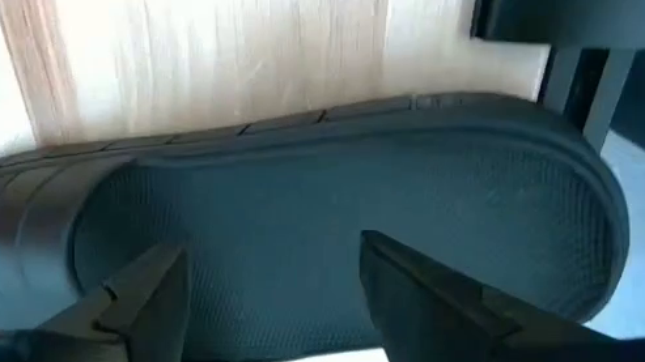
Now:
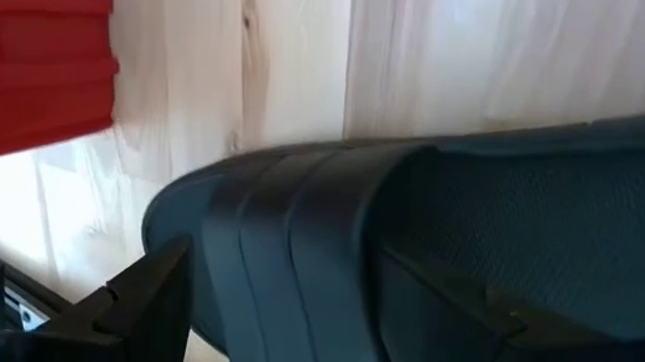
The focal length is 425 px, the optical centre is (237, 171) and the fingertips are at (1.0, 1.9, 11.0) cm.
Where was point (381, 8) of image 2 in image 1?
[31, 53]
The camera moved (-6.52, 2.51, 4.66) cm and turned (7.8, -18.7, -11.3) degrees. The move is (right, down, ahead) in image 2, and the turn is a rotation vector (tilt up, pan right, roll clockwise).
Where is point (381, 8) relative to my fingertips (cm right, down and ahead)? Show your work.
In image 1: (31, 53)
Lens distortion: small
Corrected for the turn = (31, 53) rotated by (-7.8, 18.7, 11.3) degrees = (204, 100)
Parallax in x = 204 - 381 = -177 px
Pixels from centre = 204 - 237 = -33 px
Depth = (focal length * move right - pixels from centre * move ahead) / parallax = (425 * (-6.52) - (-33) * 4.66) / (-177) = (-2771 - (-153.78)) / (-177) = -2617.22 / (-177) = 14.8 cm
Right of the camera = (x - centre x) * depth / focal length = (381 - 237) * 14.8 / 425 = 5.0 cm
Down from the camera = (y - centre y) * depth / focal length = (8 - 171) * 14.8 / 425 = -5.7 cm
From the fingertips = (right, down, depth) - fingertips = (5.0, -5.7, 14.8) - (1.0, 1.9, 11.0) = (4.0, -7.6, 3.8) cm
Between the fingers? no
